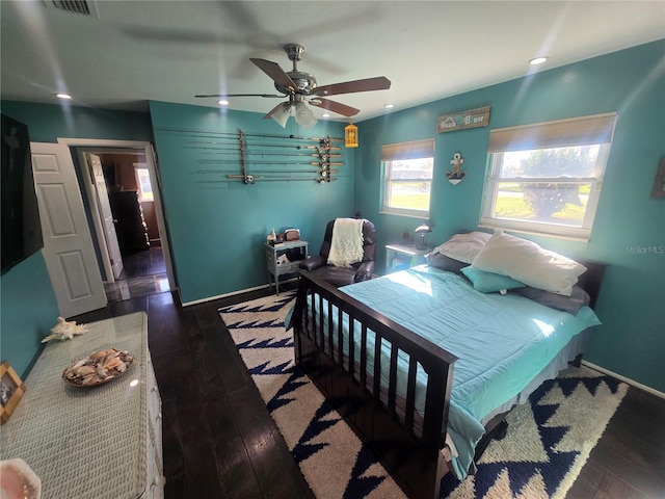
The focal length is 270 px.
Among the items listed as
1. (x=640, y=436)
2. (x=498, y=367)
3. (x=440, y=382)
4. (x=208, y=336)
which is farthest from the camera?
(x=208, y=336)

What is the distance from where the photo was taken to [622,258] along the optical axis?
2.04 m

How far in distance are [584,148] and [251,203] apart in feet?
11.6

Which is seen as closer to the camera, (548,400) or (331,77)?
(548,400)

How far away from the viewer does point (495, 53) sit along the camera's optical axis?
1928 millimetres

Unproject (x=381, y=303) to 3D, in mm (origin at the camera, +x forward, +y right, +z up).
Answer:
(2113, 391, -424)

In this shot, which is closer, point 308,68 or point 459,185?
point 308,68

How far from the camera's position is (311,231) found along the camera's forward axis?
4316 millimetres

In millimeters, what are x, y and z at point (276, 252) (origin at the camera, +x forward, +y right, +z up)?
(3686, -768, -36)

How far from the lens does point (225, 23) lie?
1.49 meters

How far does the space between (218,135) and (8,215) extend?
2.47m

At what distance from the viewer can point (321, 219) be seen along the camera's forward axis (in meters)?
4.39

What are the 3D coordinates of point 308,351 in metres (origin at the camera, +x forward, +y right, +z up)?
(2.18, -0.20, -0.84)

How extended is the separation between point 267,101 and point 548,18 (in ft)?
8.11

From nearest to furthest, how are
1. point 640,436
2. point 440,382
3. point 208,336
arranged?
1. point 440,382
2. point 640,436
3. point 208,336

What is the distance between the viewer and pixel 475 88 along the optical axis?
8.87 feet

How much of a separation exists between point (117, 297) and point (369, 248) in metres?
3.62

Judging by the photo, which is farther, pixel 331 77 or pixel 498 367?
pixel 331 77

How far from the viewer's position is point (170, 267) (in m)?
3.88

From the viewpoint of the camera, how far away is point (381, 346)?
1.52 meters

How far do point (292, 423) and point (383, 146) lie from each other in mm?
3556

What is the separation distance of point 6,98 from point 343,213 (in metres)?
4.03

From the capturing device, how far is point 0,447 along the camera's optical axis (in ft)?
3.30
